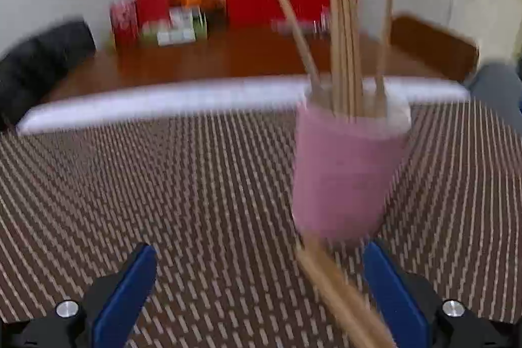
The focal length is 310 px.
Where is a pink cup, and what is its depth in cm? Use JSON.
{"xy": [346, 161], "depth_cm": 19.4}
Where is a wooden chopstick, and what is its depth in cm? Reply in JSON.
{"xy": [315, 76], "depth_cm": 22.4}
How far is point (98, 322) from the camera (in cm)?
6.7
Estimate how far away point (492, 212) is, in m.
0.26
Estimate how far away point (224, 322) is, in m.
0.19
